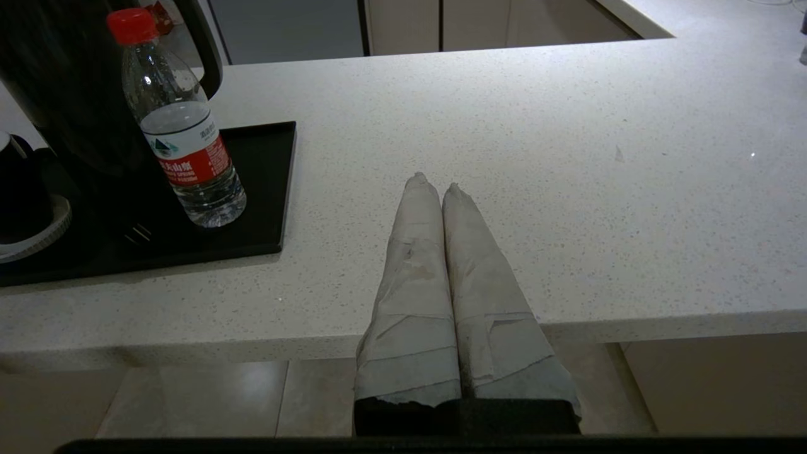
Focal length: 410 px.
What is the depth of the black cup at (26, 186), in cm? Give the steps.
True span ≈ 10.4 cm
Edges: (26, 142), (26, 238)
Apparent span = 238 - 142 = 96 px
Distance from the camera = focal length * true span / apparent span = 410 * 10.4 / 96 = 44.4 cm
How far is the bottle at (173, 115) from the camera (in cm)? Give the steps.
True span ≈ 6.4 cm
Edges: (143, 132), (206, 98)
Apparent span = sqrt((206 - 143)^2 + (132 - 98)^2) = 72 px
Distance from the camera = focal length * true span / apparent span = 410 * 6.4 / 72 = 36.4 cm
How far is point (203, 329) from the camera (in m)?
0.357
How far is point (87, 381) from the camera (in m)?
1.122
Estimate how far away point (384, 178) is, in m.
0.499
